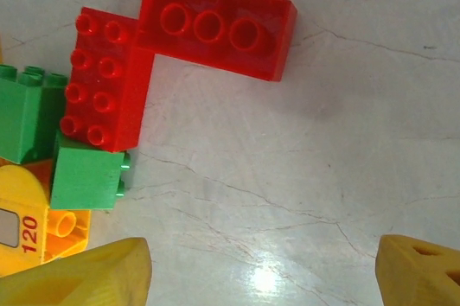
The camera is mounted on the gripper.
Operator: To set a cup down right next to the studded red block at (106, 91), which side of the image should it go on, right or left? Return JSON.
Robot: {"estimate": "left"}
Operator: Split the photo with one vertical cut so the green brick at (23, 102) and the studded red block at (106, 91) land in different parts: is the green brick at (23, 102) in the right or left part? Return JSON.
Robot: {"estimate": "left"}
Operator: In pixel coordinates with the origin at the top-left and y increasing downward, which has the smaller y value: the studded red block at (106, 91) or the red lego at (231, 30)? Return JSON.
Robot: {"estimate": "the red lego"}
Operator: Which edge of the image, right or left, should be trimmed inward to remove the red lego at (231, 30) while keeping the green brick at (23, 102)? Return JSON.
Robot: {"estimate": "right"}
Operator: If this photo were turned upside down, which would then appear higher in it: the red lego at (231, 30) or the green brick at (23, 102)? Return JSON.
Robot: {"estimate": "the green brick"}
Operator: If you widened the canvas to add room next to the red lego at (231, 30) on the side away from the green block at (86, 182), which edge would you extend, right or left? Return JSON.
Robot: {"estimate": "right"}
